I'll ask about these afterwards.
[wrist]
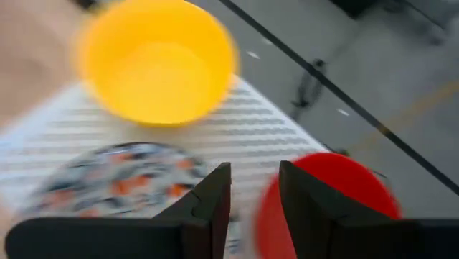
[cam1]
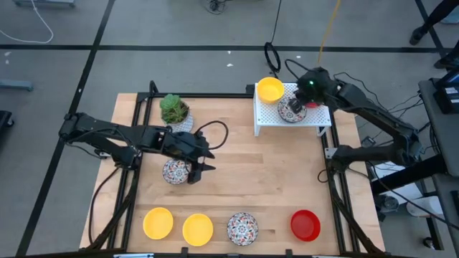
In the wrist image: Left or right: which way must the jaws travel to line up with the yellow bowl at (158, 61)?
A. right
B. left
B
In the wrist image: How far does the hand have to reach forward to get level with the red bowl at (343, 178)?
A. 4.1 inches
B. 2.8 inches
B
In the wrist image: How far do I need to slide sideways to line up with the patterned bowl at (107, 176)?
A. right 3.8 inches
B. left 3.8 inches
B
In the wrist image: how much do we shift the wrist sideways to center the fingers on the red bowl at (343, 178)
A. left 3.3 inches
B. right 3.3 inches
B
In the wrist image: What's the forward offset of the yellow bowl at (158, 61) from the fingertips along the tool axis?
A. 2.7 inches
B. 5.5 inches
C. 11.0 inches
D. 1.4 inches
B
